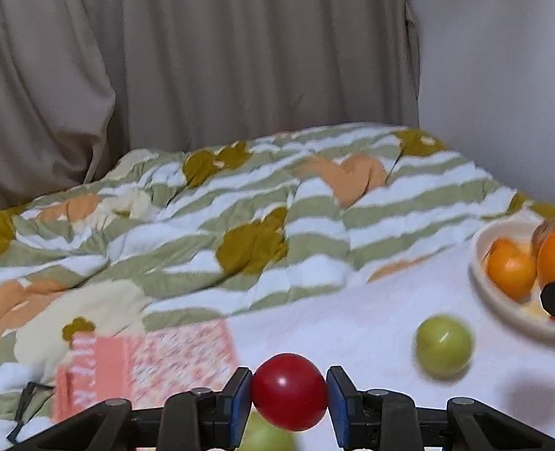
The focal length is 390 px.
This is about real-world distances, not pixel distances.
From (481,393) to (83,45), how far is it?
1.265m

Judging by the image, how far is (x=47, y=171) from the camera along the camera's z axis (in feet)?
3.784

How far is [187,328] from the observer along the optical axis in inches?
16.76

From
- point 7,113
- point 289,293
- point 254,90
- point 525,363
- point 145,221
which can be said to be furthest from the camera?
point 254,90

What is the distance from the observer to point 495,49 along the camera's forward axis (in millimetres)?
968

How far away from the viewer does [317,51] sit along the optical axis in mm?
1370

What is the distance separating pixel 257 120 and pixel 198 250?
2.595 ft

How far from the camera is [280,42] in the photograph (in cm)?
131.4

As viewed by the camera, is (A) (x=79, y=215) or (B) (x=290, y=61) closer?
(A) (x=79, y=215)

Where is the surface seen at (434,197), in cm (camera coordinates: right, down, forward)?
(38.4, -7.7, 91.1)

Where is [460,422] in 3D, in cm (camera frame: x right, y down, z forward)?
(4.6, 4.7, 8.0)

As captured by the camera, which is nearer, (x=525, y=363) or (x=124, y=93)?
(x=525, y=363)

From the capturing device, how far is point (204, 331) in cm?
41.5

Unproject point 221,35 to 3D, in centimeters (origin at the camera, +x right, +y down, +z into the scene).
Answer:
(-19.7, -67.4, 124.9)

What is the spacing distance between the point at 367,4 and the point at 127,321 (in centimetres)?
136.2

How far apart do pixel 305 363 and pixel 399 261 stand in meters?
0.600

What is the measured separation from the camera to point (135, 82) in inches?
47.38

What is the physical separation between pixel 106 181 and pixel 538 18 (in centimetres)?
136.6

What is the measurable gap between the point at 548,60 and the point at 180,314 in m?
1.101

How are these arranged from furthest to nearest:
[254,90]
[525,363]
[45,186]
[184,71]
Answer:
[254,90] → [184,71] → [45,186] → [525,363]

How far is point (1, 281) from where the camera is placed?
0.743m

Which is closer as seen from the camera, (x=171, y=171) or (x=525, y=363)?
(x=525, y=363)

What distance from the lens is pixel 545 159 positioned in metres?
0.919
